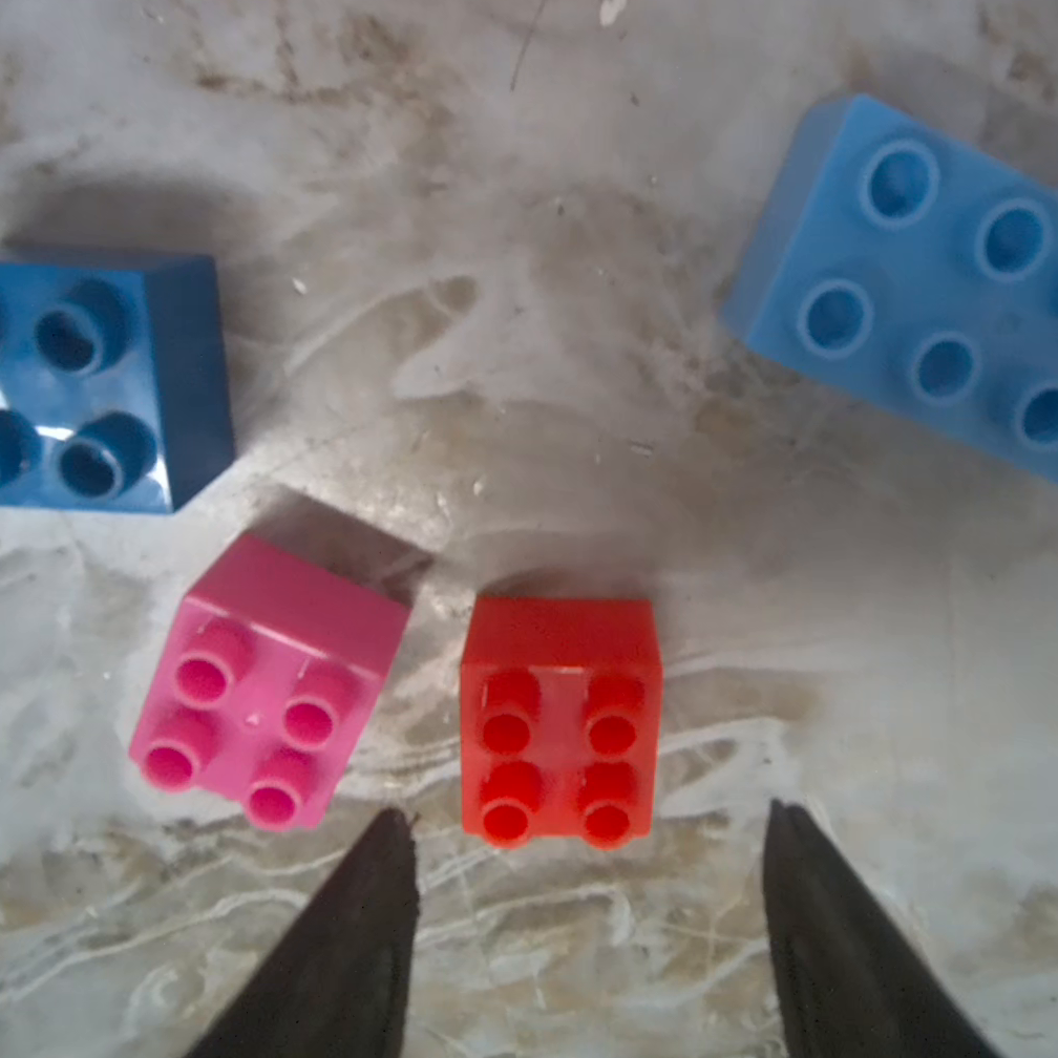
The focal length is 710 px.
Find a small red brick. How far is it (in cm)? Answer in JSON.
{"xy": [562, 722], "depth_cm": 11.2}
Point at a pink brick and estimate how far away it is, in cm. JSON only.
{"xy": [268, 678], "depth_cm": 10.8}
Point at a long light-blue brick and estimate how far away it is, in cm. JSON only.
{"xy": [993, 300], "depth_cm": 9.4}
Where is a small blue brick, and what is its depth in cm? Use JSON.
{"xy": [56, 378], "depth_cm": 9.3}
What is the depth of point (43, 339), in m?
0.089
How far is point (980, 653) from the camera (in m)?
0.133
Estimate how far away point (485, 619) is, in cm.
12.1
